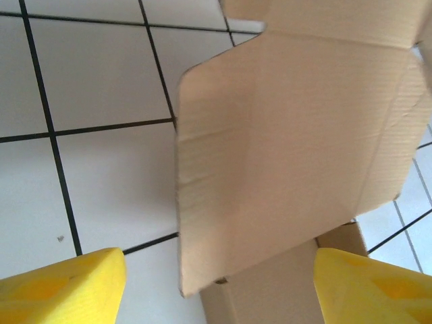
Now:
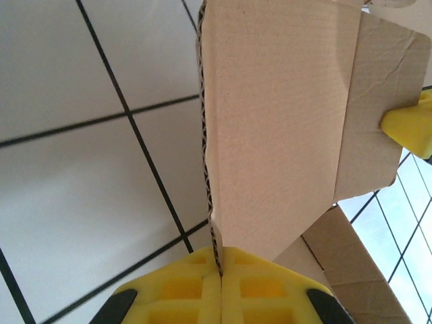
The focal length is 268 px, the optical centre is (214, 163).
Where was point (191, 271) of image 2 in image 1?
on the gripper
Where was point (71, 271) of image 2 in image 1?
[113, 231]
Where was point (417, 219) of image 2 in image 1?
out of view
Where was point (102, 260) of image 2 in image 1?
[137, 228]
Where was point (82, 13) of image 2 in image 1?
[151, 42]
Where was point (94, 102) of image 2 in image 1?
[149, 108]
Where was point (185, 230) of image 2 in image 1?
hidden
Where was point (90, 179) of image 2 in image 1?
[137, 165]
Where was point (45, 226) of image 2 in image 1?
[101, 193]
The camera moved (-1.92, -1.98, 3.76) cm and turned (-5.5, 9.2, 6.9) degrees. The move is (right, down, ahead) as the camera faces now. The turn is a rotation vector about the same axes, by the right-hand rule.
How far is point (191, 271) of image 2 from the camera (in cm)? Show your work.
Same point in image 1: it moves with the camera, so can't triangulate
Depth ≈ 7.3 cm
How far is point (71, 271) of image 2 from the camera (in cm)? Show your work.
Same point in image 1: (113, 231)
Lens distortion: small
Without the rotation = (113, 231) rotated by (5.5, -9.2, -6.9) degrees = (71, 223)
Disparity in y = 223 - 271 = -48 px
Pixels from centre = 223 - 163 = 60 px
Depth = (focal length · move down - pixels from centre · move ahead) / disparity = (268 · (-1.98) - 60 · 3.76) / (-48) = (-530.64 - 225.6) / (-48) = -756.24 / (-48) = 15.8 cm
